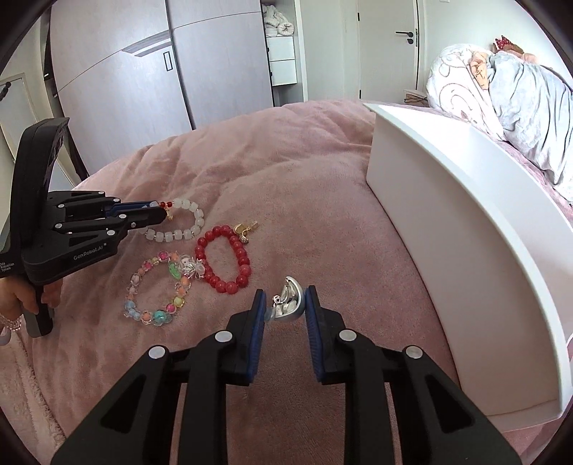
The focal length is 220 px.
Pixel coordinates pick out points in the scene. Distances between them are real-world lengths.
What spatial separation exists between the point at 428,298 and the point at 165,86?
62.58 inches

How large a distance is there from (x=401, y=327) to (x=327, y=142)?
0.873ft

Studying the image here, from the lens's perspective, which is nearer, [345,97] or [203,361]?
[203,361]

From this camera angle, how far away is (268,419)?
0.338ft

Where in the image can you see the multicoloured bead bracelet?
(154, 286)

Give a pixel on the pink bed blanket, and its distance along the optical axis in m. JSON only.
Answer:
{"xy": [304, 186], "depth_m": 0.242}

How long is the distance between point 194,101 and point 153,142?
402 millimetres

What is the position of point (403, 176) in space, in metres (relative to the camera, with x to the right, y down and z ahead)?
(0.102, -0.053, 0.167)

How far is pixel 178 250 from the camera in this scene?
0.659 feet

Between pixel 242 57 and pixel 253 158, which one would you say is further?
pixel 242 57

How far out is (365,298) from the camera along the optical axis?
154 millimetres

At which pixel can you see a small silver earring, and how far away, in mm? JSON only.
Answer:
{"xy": [288, 302], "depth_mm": 114}

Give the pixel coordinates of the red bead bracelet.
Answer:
(224, 259)

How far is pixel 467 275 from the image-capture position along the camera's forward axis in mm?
102

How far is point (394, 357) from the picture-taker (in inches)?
2.60

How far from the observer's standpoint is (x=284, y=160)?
28.6 centimetres

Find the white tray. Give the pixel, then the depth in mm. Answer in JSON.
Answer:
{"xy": [466, 229], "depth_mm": 100}

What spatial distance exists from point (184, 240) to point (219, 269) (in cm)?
5.7

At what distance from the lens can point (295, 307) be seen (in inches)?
4.35

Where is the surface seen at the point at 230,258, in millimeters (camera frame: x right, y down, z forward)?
(-51, 19, 195)

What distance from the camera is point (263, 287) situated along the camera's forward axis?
0.553ft

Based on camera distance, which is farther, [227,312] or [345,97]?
[345,97]
